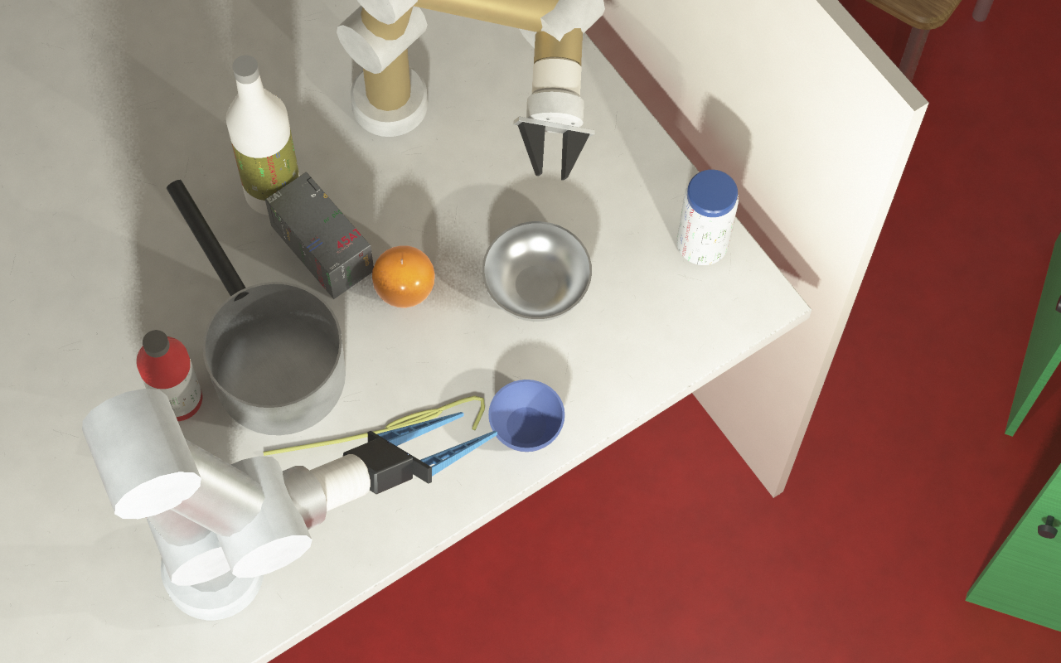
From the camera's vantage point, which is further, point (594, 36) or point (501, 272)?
point (594, 36)

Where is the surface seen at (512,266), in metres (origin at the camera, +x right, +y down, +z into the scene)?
(-0.023, -0.085, 2.498)

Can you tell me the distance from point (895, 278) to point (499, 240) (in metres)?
1.115

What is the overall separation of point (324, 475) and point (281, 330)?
0.387 metres

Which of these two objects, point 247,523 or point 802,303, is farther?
point 802,303

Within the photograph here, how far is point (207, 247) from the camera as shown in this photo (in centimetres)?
239.2

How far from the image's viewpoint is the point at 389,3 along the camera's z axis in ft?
7.421

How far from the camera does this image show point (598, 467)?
320.2cm

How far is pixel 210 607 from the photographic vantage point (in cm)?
226.9

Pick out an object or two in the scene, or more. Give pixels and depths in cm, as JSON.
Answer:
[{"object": "bottle", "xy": [259, 137], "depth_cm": 235.9}, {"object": "bowl", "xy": [526, 415], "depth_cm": 241.1}]

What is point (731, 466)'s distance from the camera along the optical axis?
320.6cm

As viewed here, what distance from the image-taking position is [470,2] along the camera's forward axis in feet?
7.665

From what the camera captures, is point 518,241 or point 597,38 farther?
point 597,38

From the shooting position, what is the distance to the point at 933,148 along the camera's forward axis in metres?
3.471

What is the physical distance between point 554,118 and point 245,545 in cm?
69.8

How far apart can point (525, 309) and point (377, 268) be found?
198mm

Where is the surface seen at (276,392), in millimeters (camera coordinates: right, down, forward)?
(-320, 77, 2421)

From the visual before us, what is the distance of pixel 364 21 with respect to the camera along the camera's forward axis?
2.391 meters
